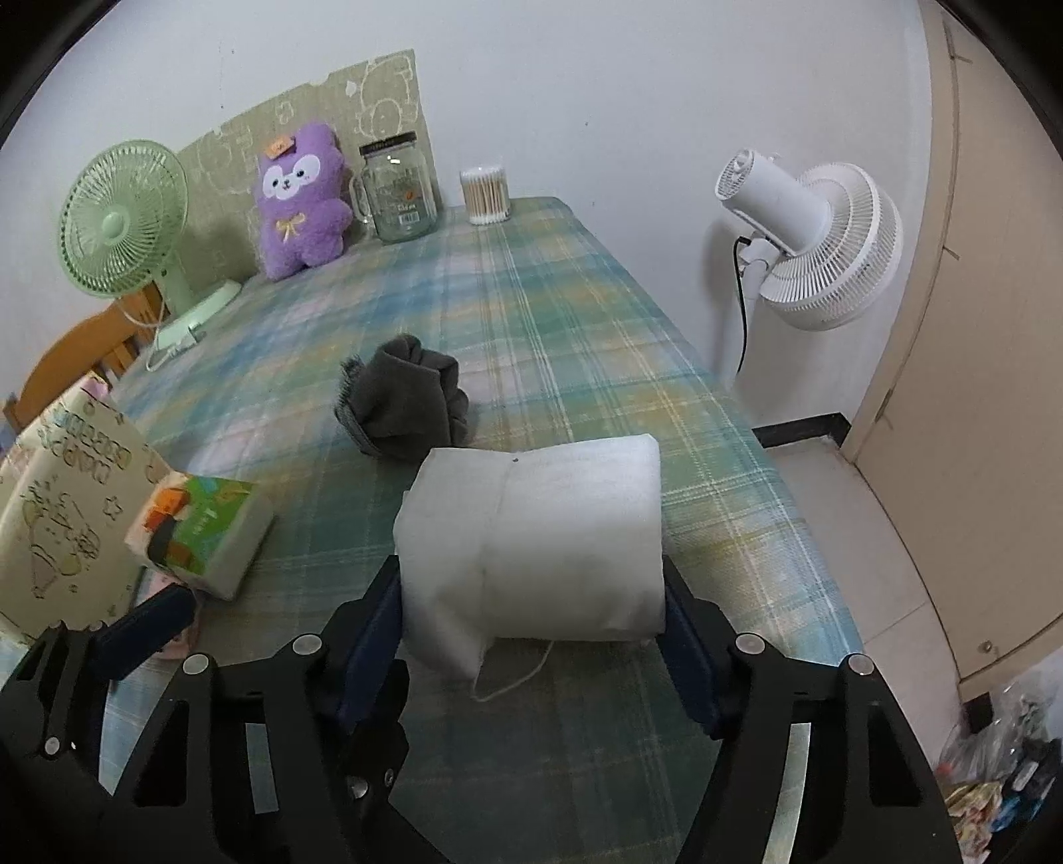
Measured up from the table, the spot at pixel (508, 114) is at 0.140 meters.
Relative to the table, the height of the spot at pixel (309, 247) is 0.031 meters.
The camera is 0.130 meters above the table.
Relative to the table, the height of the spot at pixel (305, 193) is 0.104 meters.
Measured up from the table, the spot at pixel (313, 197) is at 0.094 meters.
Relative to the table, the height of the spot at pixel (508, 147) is 0.086 meters.
